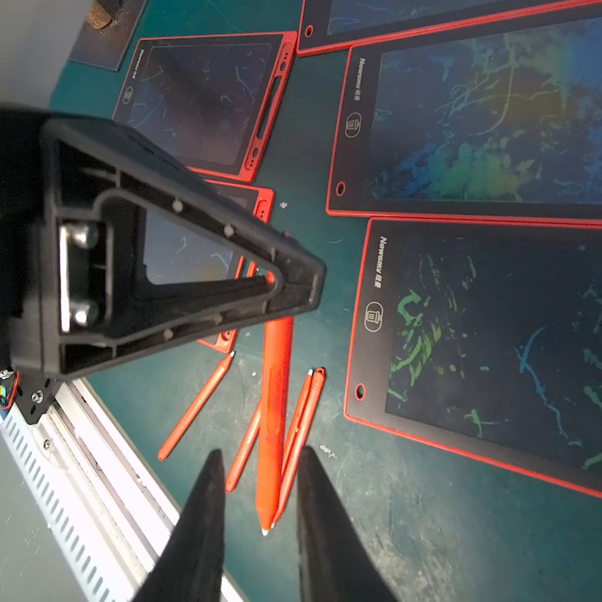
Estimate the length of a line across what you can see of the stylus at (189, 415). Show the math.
Actual size ≈ 11.9 cm
Opposite edges: (159, 459), (234, 351)
Size in the image = √((234 − 159)² + (459 − 351)²) = 131 px
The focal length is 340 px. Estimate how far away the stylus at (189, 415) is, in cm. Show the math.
Depth = focal length × actual size ÷ size in the image = 340 × 11.9 ÷ 131 = 30.9 cm
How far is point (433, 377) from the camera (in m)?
0.234
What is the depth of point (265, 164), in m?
0.325
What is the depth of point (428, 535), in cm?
22.2
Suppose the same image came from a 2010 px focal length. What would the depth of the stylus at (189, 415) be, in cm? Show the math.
Depth = focal length × actual size ÷ size in the image = 2010 × 11.9 ÷ 131 = 182.6 cm
